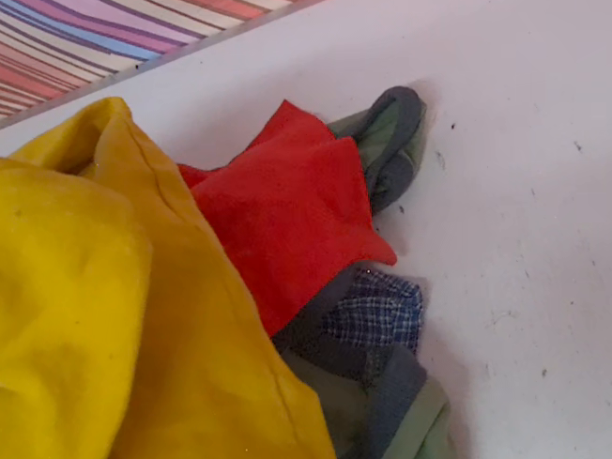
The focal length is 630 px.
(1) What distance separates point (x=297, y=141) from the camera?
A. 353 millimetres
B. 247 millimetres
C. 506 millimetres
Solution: A
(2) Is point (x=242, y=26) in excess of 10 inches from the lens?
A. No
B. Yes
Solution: B
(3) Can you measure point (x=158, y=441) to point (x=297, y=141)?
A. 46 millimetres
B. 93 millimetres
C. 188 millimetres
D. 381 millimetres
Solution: C
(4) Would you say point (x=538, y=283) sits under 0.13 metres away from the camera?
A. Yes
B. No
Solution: B
